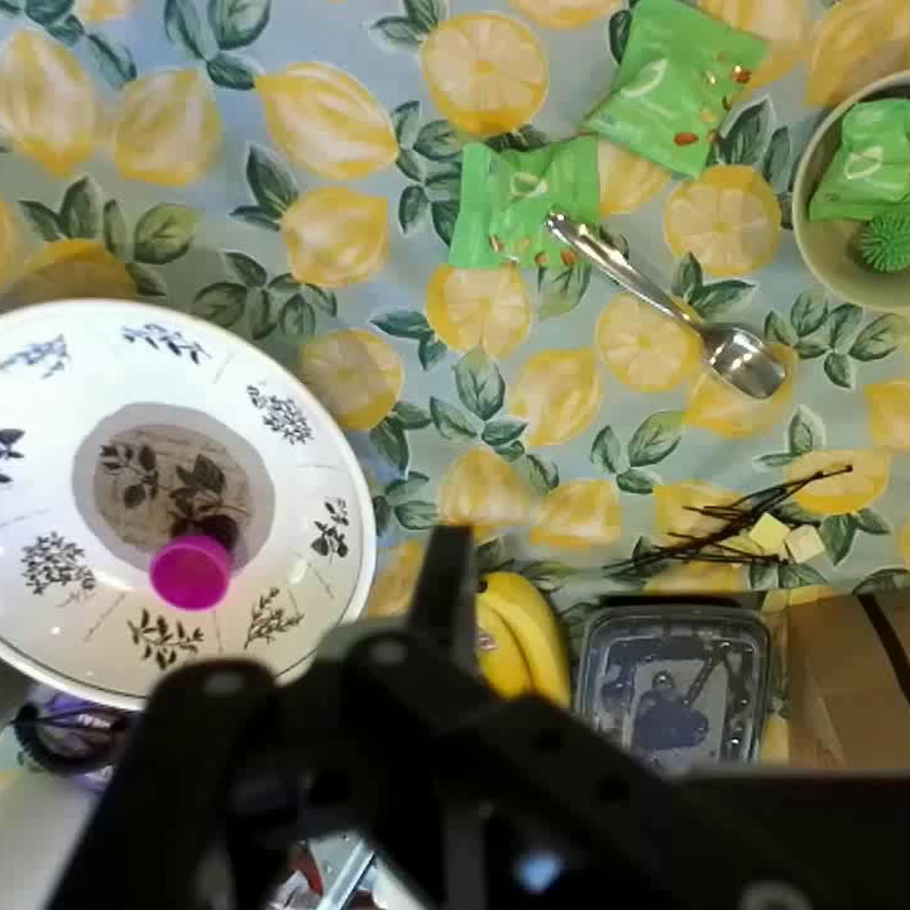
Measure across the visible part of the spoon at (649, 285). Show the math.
Physical size ≈ 20.0 cm
Edges: (557, 212), (777, 388)
Size in pixels = sqrt((777 - 557)^2 + (388 - 212)^2) = 282 px
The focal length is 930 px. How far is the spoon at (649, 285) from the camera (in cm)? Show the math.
Distance from the camera = focal length * physical size / size in pixels = 930 * 20.0 / 282 = 66.0 cm
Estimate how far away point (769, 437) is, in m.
0.70
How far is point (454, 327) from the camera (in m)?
0.66
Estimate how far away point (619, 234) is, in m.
0.64
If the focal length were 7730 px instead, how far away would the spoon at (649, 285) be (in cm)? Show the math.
Distance from the camera = focal length * physical size / size in pixels = 7730 * 20.0 / 282 = 548.2 cm
